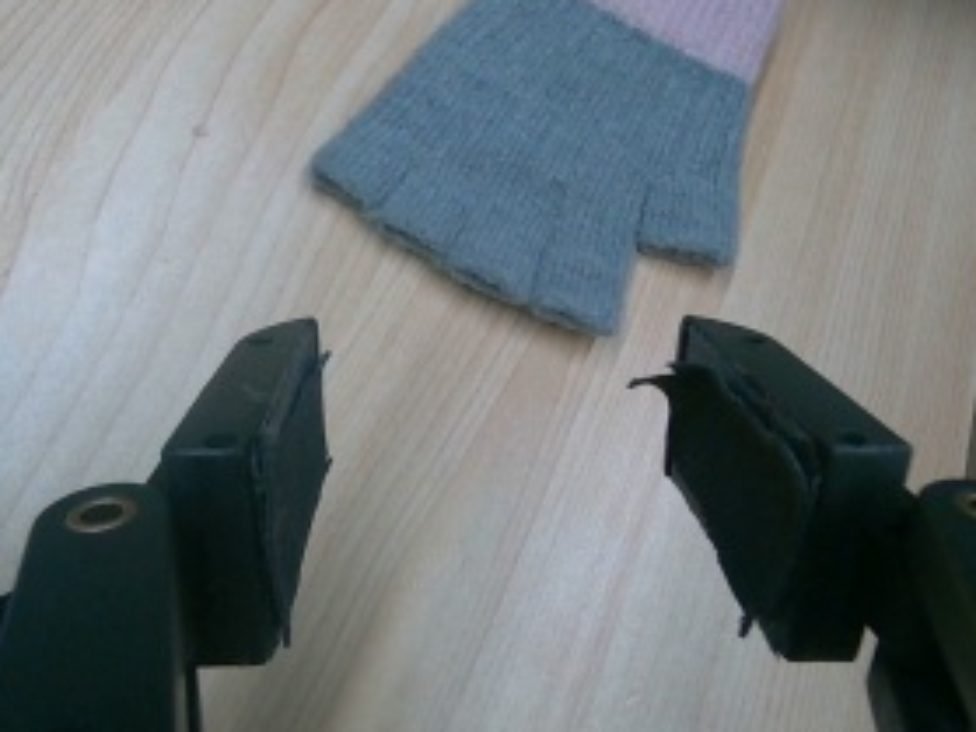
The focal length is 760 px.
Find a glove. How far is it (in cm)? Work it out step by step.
Pixel: (536, 155)
Endpoints: (384, 92), (741, 163)
Span in pixels = √((741 − 384)² + (163 − 92)²) = 364 px
Physical span ≈ 11.3 cm
Depth = focal length × physical span ÷ span in pixels = 760 × 11.3 ÷ 364 = 23.6 cm
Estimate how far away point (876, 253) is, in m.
0.236
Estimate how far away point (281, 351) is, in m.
0.099
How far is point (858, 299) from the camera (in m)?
0.229
